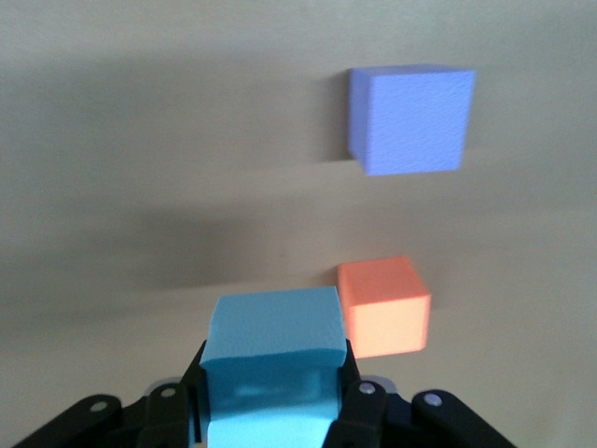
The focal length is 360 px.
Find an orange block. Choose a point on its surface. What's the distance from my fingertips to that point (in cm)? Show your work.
Where the fingertips would meet: pixel (277, 356), depth ≈ 16.4 cm
Orange block: pixel (384, 306), depth ≈ 28.4 cm
Forward = object depth - fingertip depth = 28.4 - 16.4 = 12.0 cm
Right of the fingertips ≈ 7.7 cm
Down from the fingertips ≈ 0.4 cm
Straight-line distance = √(forward² + right² + down²) = √(12.0² + 7.7² + 0.4²) = 14.3 cm
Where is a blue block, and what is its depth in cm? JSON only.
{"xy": [271, 359], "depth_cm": 12.7}
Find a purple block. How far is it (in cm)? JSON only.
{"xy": [409, 119], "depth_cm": 21.2}
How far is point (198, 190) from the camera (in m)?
0.286
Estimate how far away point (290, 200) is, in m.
0.296
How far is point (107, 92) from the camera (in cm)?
24.6
